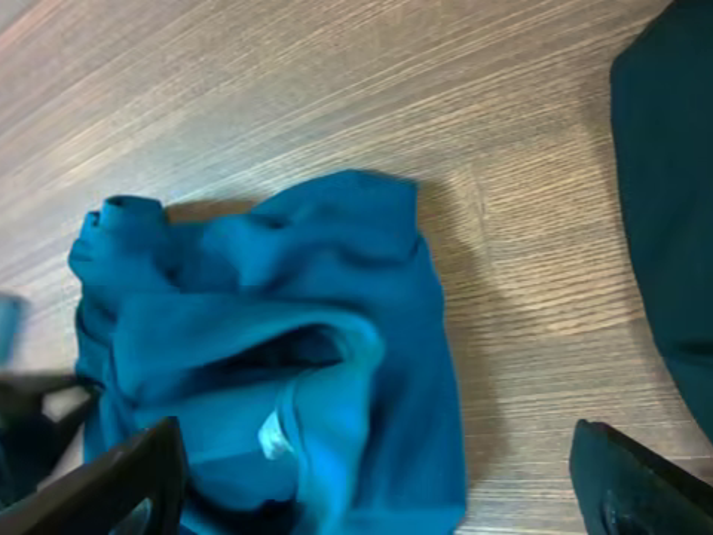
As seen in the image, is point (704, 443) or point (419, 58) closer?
point (704, 443)

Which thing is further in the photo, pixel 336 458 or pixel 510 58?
pixel 510 58

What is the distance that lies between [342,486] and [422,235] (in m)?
0.133

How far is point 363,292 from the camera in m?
0.253

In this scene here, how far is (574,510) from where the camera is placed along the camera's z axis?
23.4 cm

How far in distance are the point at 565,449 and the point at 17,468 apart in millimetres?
277

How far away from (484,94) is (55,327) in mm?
406

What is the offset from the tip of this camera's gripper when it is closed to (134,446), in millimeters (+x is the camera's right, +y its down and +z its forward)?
(-42, -6, -15)

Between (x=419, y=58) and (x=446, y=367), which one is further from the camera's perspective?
(x=419, y=58)

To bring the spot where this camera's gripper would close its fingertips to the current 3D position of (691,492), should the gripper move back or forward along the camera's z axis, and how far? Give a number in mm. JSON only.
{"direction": "back", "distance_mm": 33}

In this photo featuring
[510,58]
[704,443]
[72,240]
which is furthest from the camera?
[72,240]

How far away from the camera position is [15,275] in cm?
46.8

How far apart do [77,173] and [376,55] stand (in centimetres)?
28.7

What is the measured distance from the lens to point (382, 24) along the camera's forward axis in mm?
286

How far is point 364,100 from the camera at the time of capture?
0.292 metres

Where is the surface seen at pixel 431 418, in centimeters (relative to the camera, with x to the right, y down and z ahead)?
(3.8, 7.6, 24.3)

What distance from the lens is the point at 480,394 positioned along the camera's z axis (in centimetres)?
25.7

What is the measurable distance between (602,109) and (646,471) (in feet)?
0.687

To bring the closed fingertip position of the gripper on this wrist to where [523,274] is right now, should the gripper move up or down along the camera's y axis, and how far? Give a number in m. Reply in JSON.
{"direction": "up", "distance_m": 0.031}

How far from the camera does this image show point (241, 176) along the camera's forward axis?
33.8cm

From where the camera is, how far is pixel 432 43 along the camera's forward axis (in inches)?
10.68

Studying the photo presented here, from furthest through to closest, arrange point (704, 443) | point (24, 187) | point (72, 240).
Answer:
point (24, 187) → point (72, 240) → point (704, 443)

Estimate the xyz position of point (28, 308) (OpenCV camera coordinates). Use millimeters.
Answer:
(-297, 37, 457)

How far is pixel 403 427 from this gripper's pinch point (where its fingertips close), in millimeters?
154

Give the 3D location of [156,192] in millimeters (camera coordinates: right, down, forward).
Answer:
(-152, -57, 378)

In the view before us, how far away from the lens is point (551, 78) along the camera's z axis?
0.788 feet

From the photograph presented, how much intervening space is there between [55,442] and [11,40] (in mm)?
402
